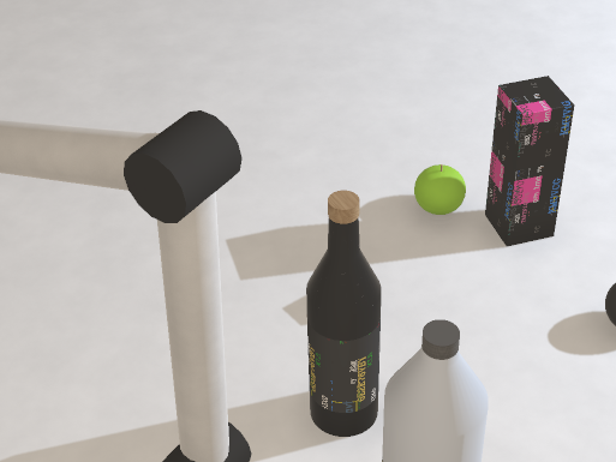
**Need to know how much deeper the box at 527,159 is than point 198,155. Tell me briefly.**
About 0.60 m further away.

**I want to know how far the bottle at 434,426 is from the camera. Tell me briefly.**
Close to 0.90 m.

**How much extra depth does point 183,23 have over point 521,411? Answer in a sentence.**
Depth difference is 0.69 m.

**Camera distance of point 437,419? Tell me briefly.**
0.90 m.

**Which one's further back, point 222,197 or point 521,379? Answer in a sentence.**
Point 222,197 lies farther out.

